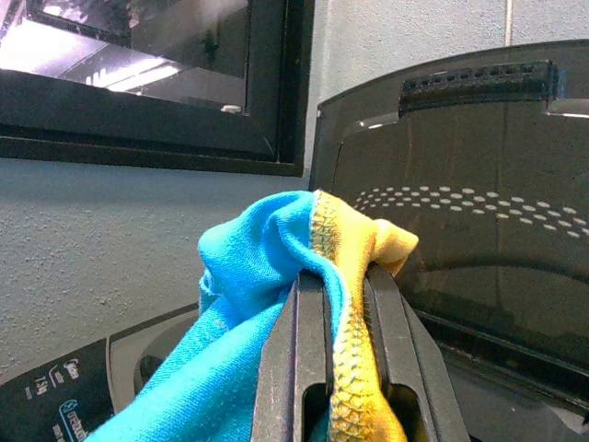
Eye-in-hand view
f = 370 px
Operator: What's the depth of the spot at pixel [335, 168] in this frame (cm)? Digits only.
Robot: 50.2
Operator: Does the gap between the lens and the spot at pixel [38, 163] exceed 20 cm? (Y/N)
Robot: Y
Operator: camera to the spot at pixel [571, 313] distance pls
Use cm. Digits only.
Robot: 33.4
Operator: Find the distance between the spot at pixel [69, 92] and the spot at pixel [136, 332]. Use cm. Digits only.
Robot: 30.5
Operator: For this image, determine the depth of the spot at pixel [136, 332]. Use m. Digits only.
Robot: 0.376
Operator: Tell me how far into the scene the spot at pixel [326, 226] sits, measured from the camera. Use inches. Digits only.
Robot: 3.7
